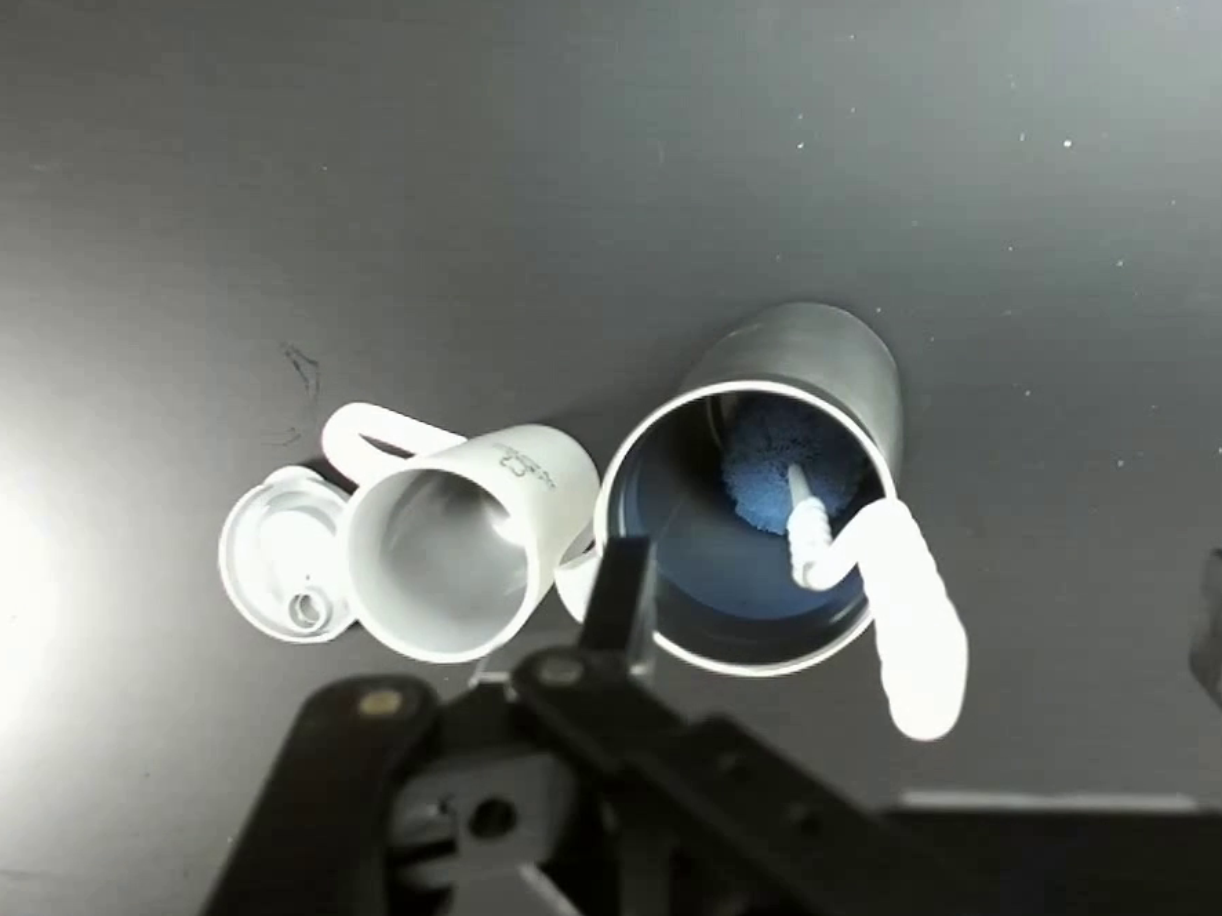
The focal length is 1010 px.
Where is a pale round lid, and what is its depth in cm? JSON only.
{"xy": [277, 534], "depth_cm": 53.7}
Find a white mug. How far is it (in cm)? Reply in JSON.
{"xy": [468, 513], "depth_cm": 50.9}
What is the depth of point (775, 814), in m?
0.086
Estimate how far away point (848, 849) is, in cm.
8.1
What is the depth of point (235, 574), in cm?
54.1
